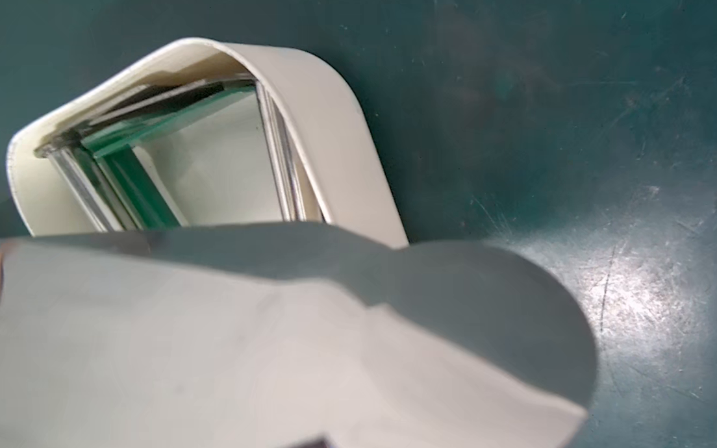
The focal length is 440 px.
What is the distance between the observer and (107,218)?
0.35 m

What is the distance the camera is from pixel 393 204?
283mm

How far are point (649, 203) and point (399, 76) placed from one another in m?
0.15

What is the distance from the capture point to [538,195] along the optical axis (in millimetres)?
237

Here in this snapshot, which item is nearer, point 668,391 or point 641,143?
point 641,143

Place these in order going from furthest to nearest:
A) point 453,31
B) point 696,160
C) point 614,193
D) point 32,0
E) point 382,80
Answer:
point 32,0 → point 382,80 → point 453,31 → point 614,193 → point 696,160

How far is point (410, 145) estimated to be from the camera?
27.1cm

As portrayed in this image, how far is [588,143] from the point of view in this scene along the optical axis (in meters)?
0.21

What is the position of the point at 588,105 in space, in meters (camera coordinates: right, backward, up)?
(0.119, -0.209, 0.058)

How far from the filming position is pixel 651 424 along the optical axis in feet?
0.80

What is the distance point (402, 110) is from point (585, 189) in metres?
0.12

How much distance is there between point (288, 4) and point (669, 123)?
0.746 ft

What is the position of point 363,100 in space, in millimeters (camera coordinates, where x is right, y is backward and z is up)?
(6, -278, 71)

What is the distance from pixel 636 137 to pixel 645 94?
20 millimetres

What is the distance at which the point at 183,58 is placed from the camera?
0.766 ft

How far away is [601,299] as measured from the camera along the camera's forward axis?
23.5 cm

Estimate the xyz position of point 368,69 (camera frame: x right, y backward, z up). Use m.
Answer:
(0.009, -0.270, 0.086)

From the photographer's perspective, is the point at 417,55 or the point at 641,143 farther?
the point at 417,55

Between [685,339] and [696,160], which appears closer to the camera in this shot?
[696,160]

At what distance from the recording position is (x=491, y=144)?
24.3cm

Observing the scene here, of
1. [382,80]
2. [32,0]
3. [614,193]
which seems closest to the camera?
[614,193]

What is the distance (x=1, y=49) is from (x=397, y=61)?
381mm

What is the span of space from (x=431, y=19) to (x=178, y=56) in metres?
0.13
